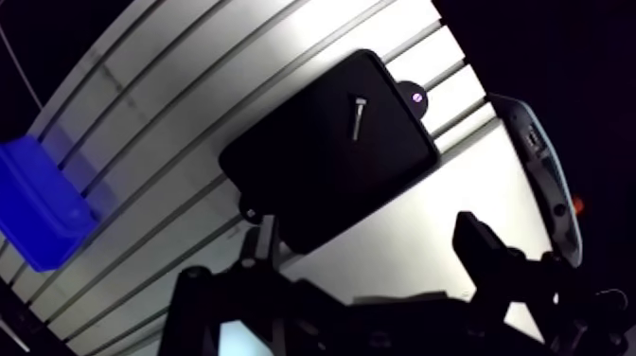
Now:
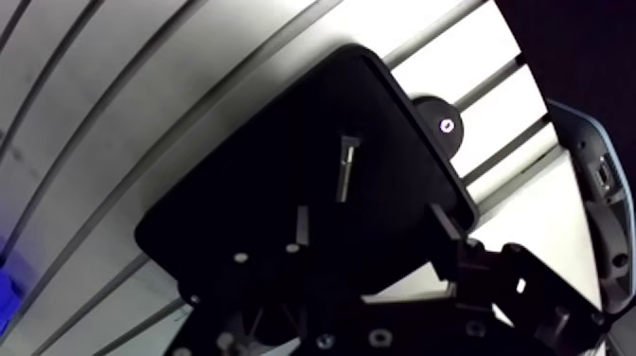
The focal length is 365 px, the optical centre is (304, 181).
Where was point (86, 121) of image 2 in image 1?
[192, 84]
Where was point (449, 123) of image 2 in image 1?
[418, 96]
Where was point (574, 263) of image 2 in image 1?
[521, 208]
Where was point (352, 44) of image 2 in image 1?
[363, 49]
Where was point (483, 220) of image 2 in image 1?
[443, 163]
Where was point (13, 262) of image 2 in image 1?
[98, 193]
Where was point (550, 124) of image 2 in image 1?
[489, 102]
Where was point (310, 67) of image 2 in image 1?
[339, 61]
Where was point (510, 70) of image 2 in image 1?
[459, 68]
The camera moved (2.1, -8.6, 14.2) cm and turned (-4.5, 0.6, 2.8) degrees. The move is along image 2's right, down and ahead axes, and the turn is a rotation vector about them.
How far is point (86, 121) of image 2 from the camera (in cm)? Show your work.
Same point in image 1: (192, 84)
Lens distortion: too large to triangulate
Depth ≈ 21.9 cm
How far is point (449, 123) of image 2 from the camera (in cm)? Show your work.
Same point in image 1: (418, 96)
Lens distortion: too large to triangulate
Depth ≈ 20.7 cm
